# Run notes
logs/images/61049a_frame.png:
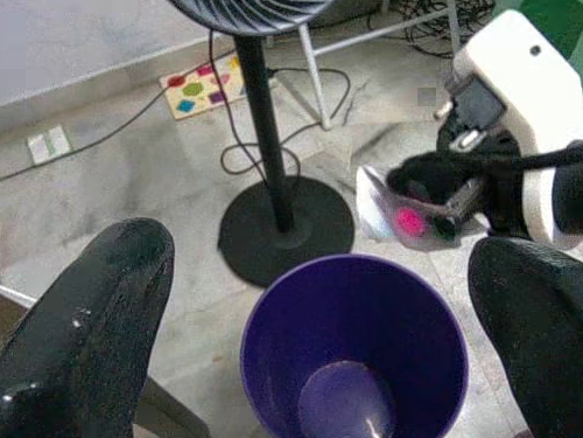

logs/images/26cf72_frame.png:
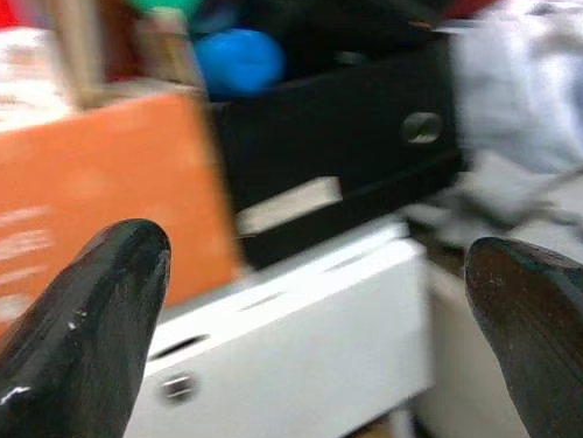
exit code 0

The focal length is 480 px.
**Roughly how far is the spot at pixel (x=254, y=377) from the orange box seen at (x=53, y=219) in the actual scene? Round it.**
21 cm.

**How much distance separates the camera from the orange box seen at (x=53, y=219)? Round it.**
32 cm.

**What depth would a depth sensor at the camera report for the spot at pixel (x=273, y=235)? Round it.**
39 cm.

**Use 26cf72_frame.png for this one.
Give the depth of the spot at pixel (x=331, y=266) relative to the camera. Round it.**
42 cm.

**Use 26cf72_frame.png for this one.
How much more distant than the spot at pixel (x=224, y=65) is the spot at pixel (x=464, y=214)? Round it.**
9 cm.

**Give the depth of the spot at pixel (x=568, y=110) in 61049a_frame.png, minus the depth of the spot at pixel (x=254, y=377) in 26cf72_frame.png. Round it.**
-20 cm.

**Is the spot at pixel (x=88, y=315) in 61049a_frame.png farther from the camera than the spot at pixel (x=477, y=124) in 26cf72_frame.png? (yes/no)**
No.

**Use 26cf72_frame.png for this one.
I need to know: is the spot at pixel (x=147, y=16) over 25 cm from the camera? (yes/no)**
Yes.

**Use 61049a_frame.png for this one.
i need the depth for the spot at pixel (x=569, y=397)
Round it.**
7 cm.

